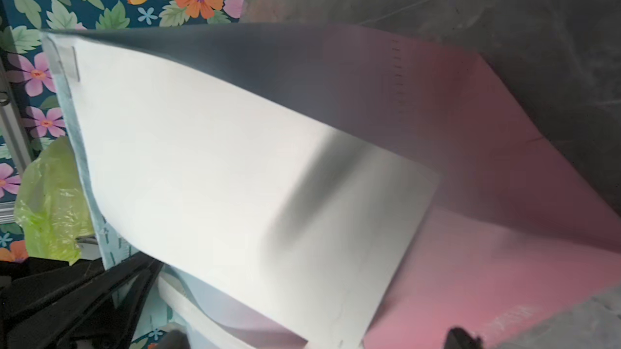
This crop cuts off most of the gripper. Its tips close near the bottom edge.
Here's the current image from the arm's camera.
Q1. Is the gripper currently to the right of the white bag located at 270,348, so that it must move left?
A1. Yes

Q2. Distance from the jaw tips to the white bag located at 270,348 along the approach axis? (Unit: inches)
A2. About 1.8 inches along the axis.

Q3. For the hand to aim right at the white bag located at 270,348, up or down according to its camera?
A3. In the picture, down.

